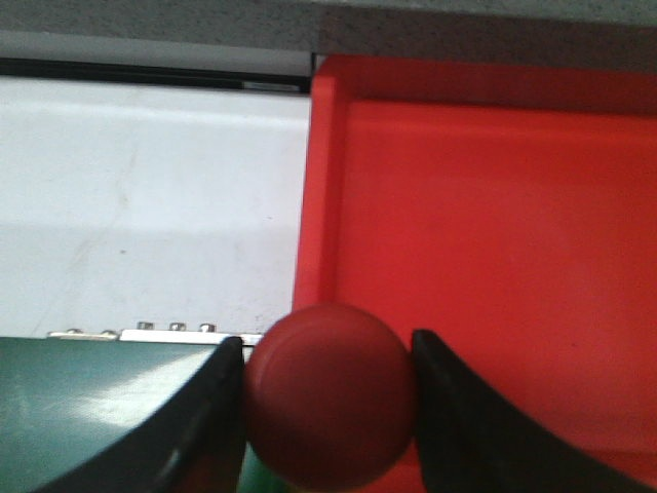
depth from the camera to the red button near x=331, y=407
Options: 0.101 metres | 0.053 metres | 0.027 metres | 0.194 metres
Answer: 0.101 metres
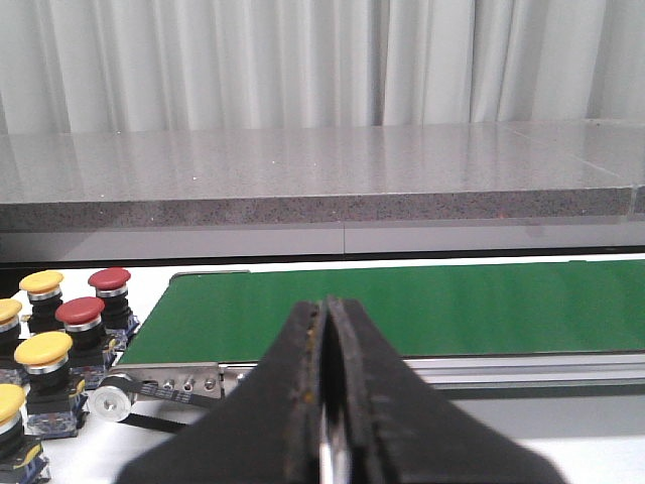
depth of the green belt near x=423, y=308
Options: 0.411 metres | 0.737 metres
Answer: 0.411 metres
